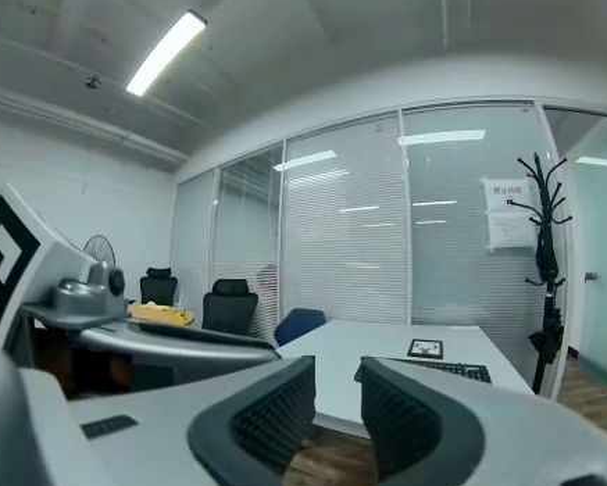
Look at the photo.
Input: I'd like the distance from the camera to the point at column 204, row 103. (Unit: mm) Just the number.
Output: 2997
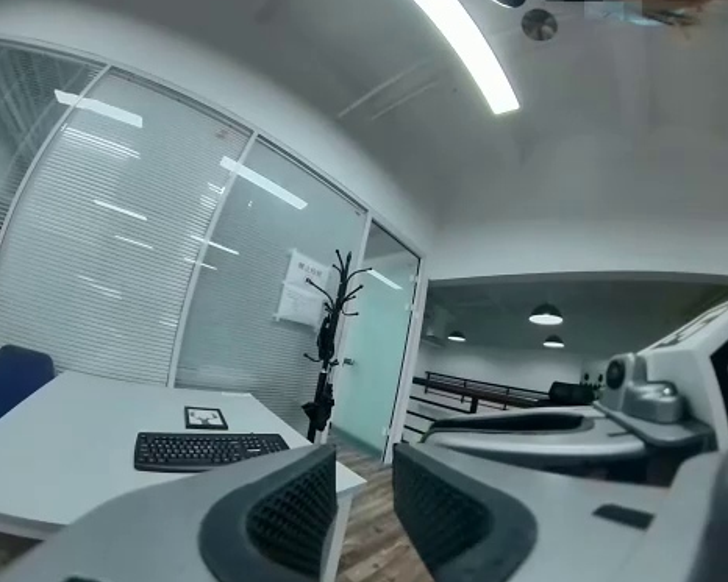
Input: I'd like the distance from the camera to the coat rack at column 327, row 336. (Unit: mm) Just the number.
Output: 1383
